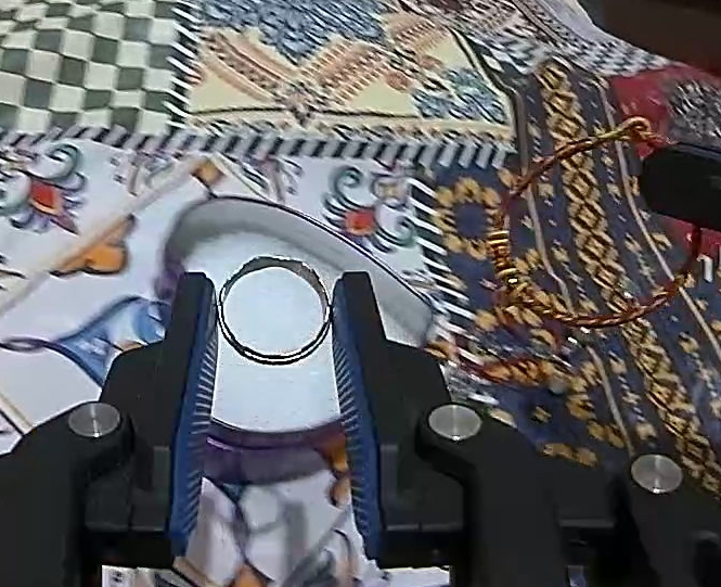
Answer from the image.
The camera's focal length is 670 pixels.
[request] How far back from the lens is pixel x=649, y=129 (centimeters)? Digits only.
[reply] 38.3
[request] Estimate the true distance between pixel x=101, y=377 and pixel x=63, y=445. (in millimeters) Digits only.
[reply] 150
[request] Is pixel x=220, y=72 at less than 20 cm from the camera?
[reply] Nope
